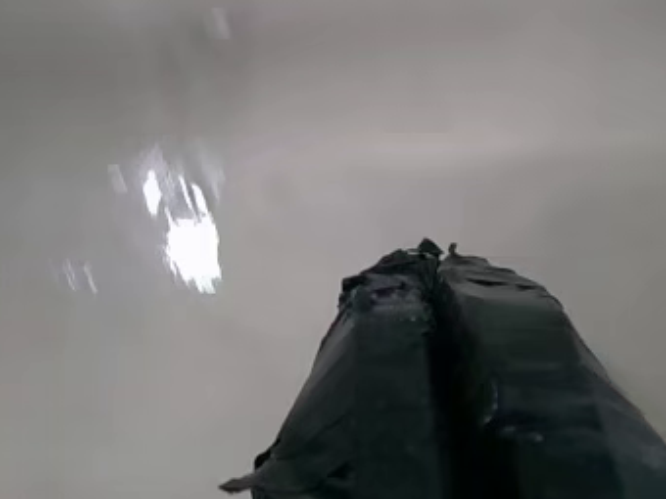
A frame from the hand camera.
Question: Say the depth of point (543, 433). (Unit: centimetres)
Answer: 6.0

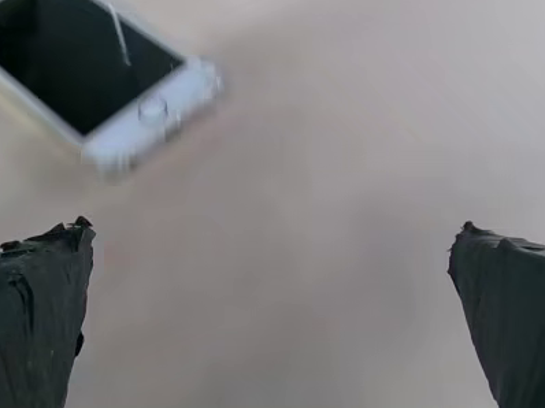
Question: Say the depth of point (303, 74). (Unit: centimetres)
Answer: 19.8

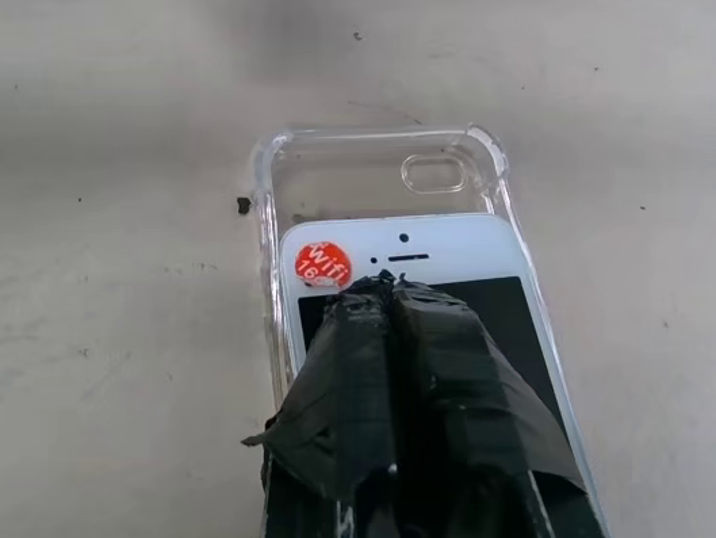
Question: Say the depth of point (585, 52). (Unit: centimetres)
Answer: 17.2

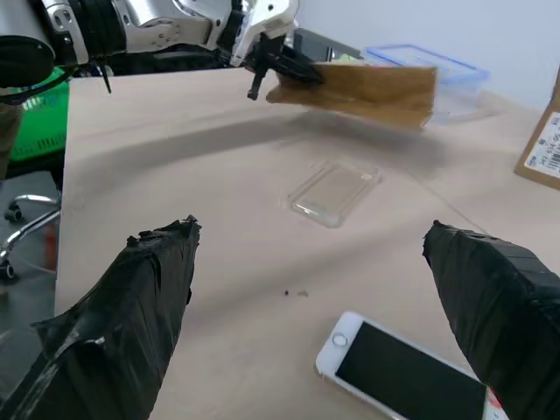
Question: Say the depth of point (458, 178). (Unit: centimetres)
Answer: 39.7

